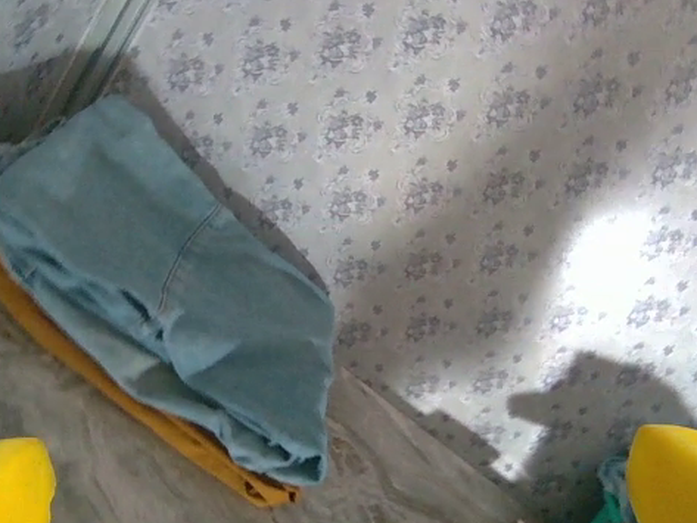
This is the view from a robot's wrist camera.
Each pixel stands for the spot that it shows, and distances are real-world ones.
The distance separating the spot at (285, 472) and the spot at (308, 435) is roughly 3 cm.
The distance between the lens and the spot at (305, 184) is 66 cm.
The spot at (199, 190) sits 60 cm from the camera.
